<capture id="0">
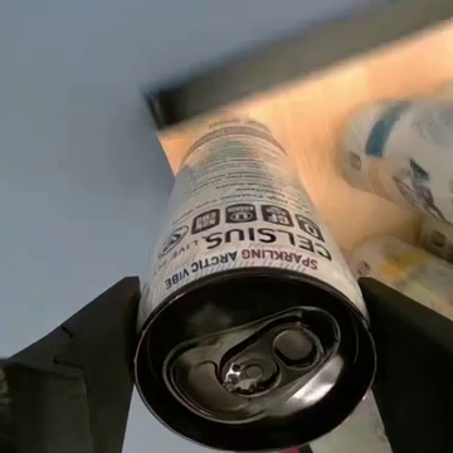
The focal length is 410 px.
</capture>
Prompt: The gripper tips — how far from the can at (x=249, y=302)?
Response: 2.8 centimeters

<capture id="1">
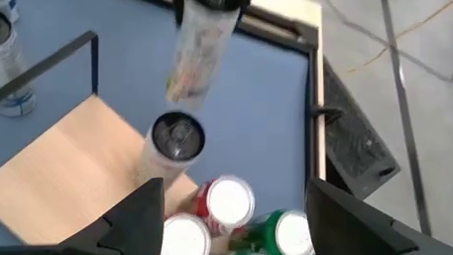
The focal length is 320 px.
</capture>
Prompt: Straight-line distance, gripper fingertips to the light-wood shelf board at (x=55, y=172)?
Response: 36.4 centimeters

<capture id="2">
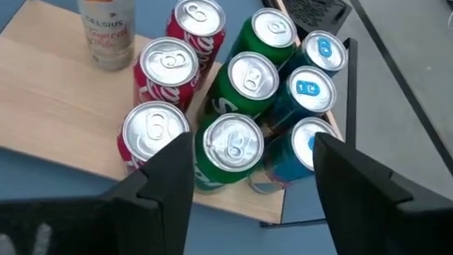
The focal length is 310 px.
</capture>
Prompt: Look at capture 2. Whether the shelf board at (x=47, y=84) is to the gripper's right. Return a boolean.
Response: false

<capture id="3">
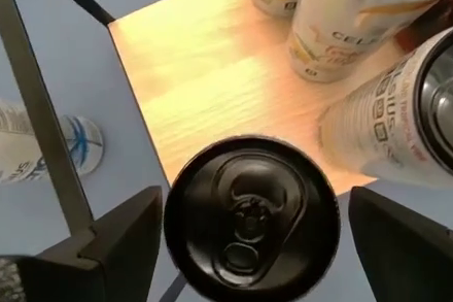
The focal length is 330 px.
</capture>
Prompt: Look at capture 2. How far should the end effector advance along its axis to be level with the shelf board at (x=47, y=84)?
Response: 25.0 centimeters

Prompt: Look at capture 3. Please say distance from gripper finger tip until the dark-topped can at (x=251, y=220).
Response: 1.4 centimeters

